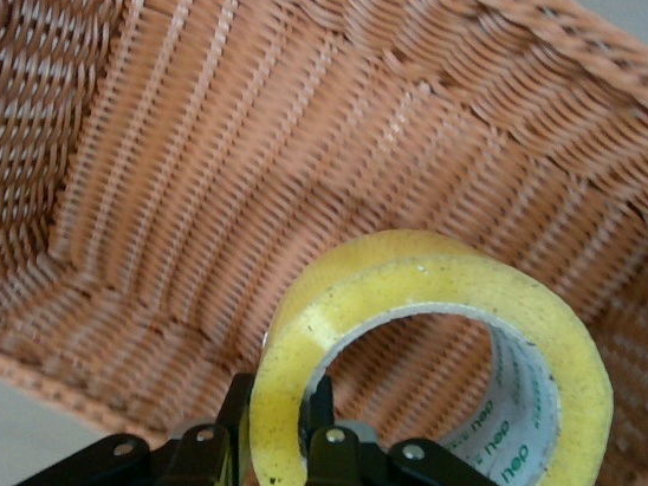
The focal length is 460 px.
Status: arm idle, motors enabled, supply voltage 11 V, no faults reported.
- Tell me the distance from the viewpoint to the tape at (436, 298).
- about 0.131 m
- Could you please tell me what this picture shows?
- A black gripper has a roll of yellowish tape between its fingers, above a brown-orange woven basket.
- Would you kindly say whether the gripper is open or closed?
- Partly open, with an object between its fingers
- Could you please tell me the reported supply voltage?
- 11 V
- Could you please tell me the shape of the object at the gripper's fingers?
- A round ring
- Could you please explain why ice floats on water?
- Ice floats because it is less dense than liquid water.
